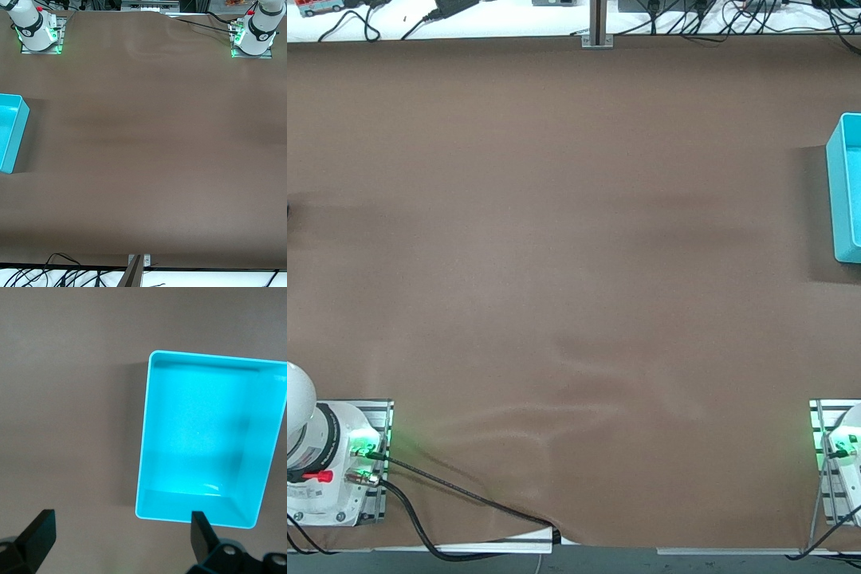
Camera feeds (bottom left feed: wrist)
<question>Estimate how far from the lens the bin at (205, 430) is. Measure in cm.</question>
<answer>~47.2 centimetres</answer>
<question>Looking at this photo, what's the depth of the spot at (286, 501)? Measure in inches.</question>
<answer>~19.7 inches</answer>
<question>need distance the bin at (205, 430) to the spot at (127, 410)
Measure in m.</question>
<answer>~0.163 metres</answer>
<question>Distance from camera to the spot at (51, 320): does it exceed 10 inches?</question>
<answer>yes</answer>
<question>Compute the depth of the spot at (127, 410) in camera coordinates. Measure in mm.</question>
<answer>~453 millimetres</answer>
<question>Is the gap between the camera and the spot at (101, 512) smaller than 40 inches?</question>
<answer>yes</answer>
